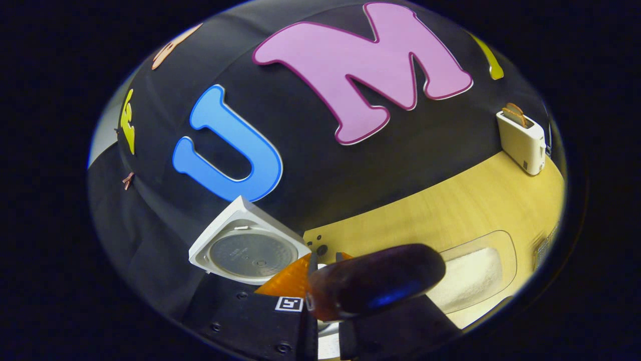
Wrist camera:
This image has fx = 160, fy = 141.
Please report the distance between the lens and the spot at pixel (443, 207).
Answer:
15.3 in.
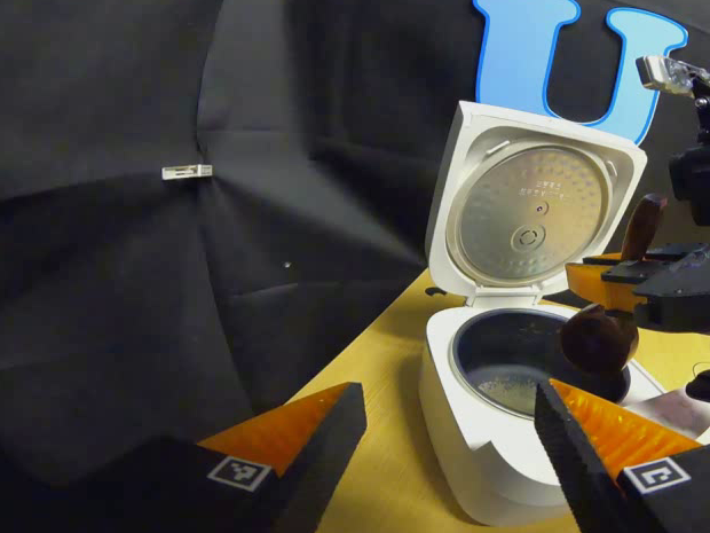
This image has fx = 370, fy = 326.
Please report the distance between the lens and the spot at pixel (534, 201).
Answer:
13.5 in.
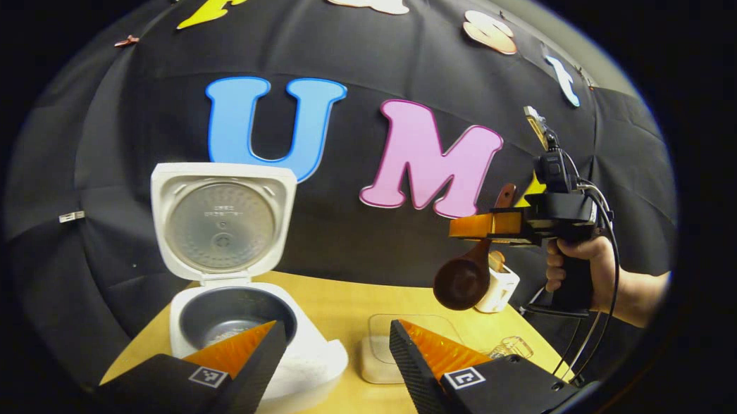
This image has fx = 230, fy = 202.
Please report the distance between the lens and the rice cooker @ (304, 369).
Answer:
7.3 in.
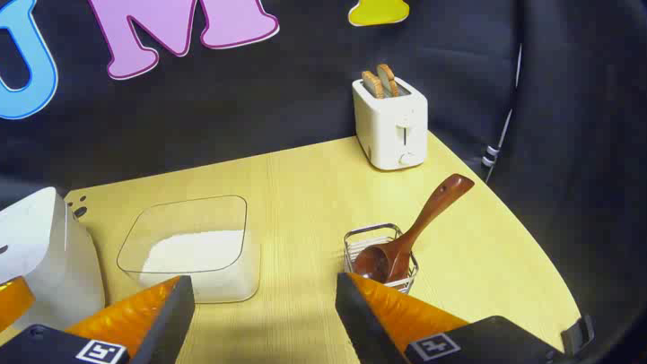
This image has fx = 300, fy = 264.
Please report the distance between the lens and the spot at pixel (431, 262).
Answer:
16.3 in.
